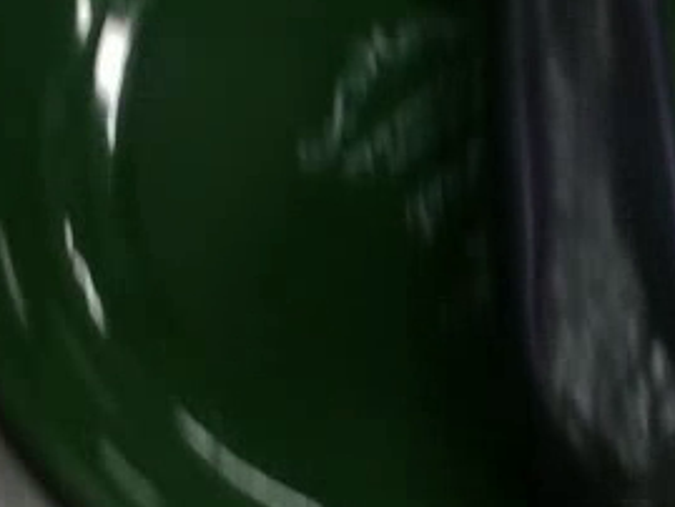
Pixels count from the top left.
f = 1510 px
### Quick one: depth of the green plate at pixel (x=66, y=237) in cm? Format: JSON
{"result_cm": 29.8}

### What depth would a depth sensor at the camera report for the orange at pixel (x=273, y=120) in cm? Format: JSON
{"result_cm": null}

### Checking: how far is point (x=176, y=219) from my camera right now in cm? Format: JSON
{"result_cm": 30.6}

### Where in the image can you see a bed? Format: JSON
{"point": null}

